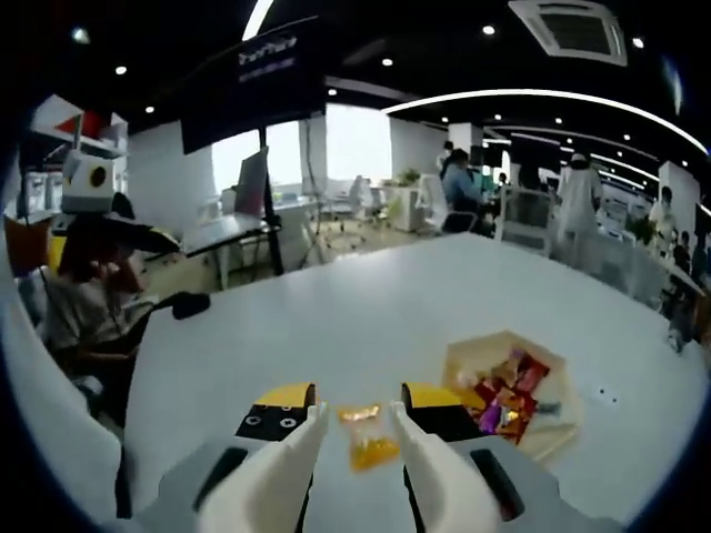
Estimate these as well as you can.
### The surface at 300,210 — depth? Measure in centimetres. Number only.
203.8

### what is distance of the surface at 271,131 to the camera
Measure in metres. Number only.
3.661

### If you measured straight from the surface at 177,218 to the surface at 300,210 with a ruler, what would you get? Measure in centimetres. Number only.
282.4

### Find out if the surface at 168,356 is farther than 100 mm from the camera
Yes.

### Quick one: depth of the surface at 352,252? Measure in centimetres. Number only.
300.9

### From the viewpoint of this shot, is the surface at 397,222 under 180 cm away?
No.

